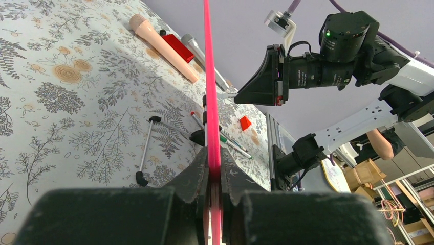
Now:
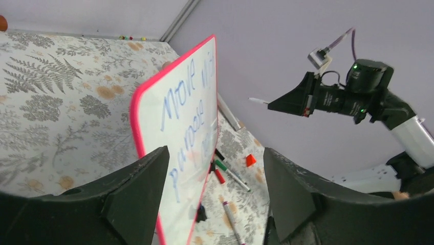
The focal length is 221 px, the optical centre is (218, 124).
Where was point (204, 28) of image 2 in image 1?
out of view
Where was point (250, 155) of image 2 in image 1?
[244, 117]
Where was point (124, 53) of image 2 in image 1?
[75, 8]
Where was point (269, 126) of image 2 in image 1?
hidden
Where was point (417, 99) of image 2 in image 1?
[408, 41]
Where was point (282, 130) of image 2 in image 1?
hidden
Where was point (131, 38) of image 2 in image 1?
out of view
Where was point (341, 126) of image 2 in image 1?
hidden
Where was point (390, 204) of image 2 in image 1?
on the gripper
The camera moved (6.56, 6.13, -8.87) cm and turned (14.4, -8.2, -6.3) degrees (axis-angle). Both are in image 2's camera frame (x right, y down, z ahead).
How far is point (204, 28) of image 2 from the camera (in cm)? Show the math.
Match in image 1: out of view, so can't triangulate
Depth ≈ 91.2 cm
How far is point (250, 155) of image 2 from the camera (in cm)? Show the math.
Match in image 1: (244, 117)
Lens distortion: small
With the camera's turn undone = (244, 117) rotated by (-14.4, 8.2, 6.3) degrees = (276, 179)
Parallax in x = 276 - 250 = 26 px
Pixels from centre = 276 - 218 = 58 px
Depth = (focal length · move right - pixels from centre · move ahead) / parallax = (221 · 6.56 - 58 · (-8.87)) / 26 = (1449.76 - (-514.46)) / 26 = 1964.22 / 26 = 75.5 cm
